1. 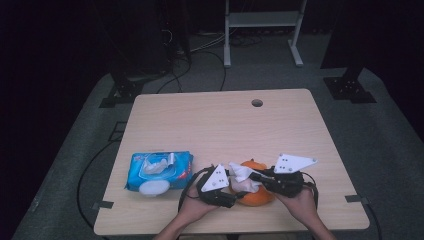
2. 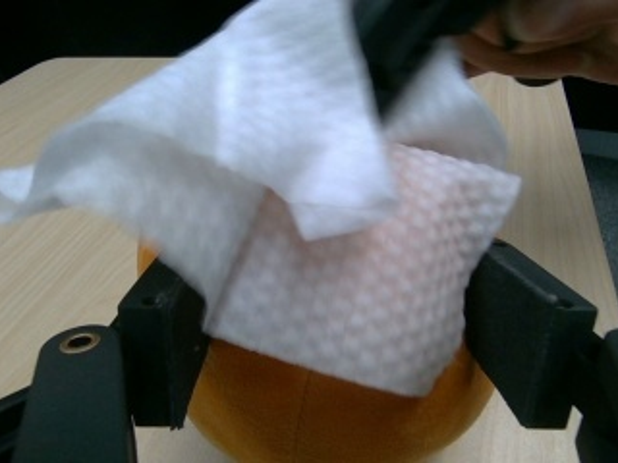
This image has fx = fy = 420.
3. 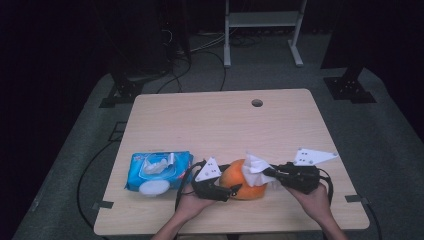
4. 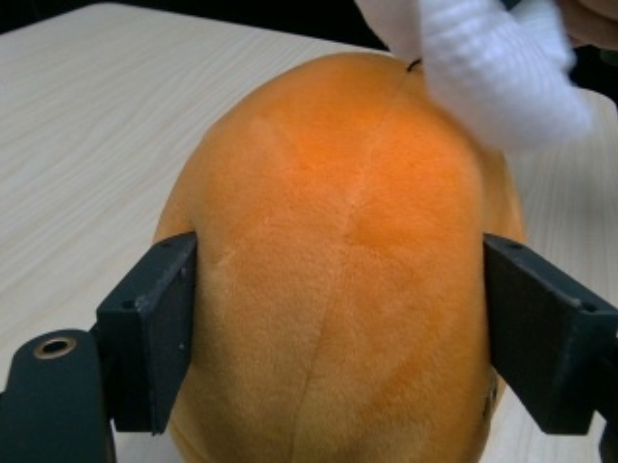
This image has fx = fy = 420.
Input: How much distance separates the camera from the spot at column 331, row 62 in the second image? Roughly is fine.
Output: Estimated at 80 millimeters.
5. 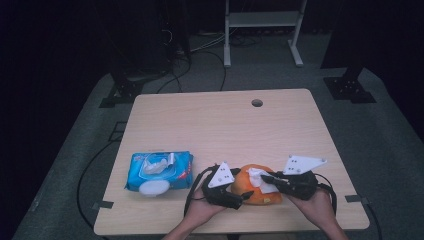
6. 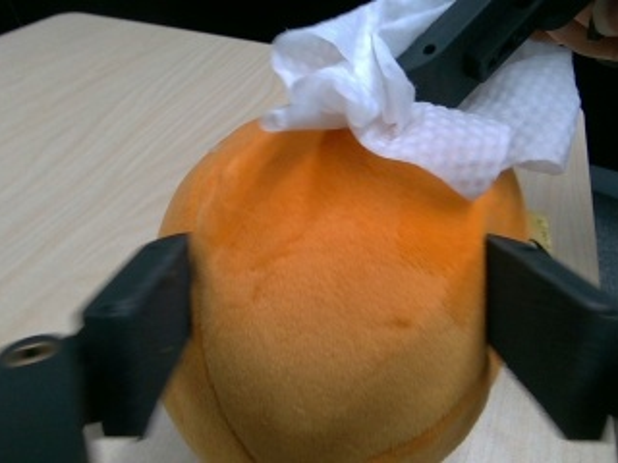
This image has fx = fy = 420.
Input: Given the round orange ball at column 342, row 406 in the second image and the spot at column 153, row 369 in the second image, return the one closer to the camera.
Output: The spot at column 153, row 369 in the second image is closer to the camera.
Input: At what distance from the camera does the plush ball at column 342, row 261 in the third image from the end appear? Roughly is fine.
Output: I'd estimate 76 millimeters.
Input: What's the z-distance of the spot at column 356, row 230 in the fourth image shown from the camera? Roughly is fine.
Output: Approximately 77 millimeters.
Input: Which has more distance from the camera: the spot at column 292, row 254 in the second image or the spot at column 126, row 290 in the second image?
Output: My answer is the spot at column 126, row 290 in the second image.
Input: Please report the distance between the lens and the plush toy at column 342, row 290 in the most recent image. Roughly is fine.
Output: Depth: 83 millimeters.
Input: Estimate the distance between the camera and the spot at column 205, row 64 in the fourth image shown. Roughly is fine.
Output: It's 396 millimeters away.
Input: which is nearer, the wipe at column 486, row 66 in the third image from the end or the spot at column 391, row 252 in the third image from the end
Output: That would be the spot at column 391, row 252 in the third image from the end.
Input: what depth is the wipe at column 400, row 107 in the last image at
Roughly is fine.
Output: The camera is 94 millimeters from the wipe at column 400, row 107 in the last image.
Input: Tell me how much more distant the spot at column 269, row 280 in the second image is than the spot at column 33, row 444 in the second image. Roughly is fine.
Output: 46 millimeters.
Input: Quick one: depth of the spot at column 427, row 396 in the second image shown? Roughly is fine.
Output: 86 millimeters or so.
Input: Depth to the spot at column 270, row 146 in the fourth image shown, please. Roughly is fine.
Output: It's about 87 millimeters away.
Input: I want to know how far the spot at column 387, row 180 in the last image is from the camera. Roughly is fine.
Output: 90 millimeters from the camera.
